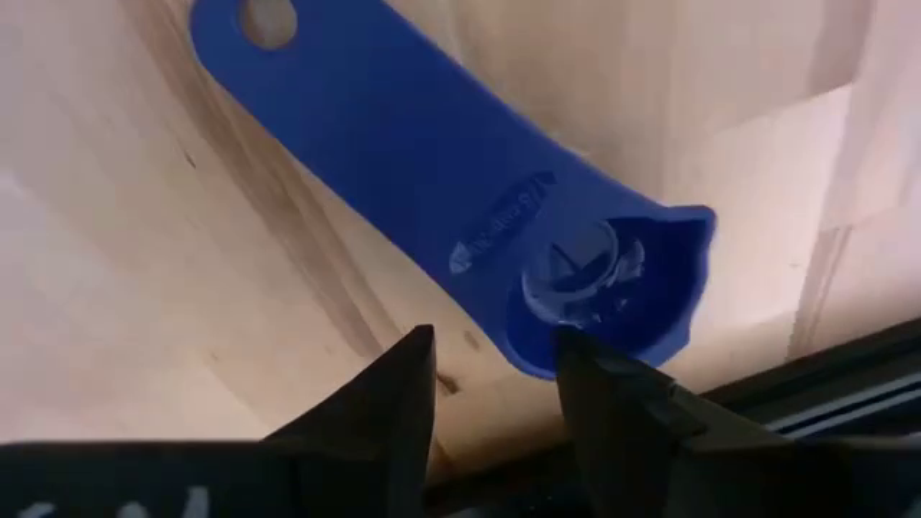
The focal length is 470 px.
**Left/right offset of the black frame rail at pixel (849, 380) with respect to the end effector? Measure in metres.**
0.150 right

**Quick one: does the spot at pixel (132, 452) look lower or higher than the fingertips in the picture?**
lower

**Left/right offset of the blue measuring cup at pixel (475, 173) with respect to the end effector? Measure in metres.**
0.007 left

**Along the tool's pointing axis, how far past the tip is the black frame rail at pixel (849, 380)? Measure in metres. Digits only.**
0.063

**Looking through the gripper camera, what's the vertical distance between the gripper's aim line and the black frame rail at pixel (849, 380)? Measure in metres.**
0.055 down

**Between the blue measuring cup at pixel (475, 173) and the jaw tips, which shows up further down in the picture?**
the jaw tips

